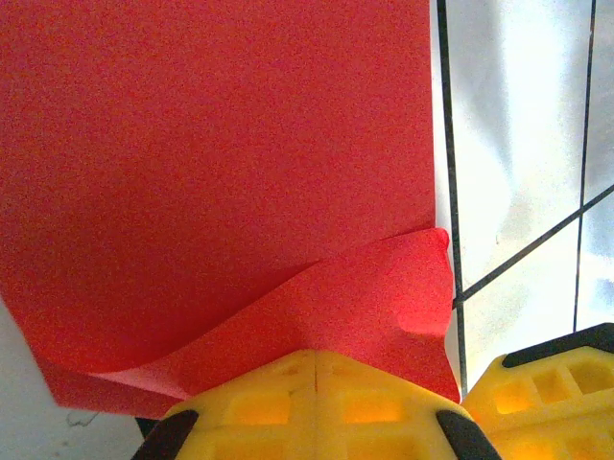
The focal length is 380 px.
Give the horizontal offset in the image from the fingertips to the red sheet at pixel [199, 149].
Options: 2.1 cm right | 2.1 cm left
2.1 cm left
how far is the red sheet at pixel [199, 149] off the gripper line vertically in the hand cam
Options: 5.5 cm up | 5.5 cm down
5.5 cm up
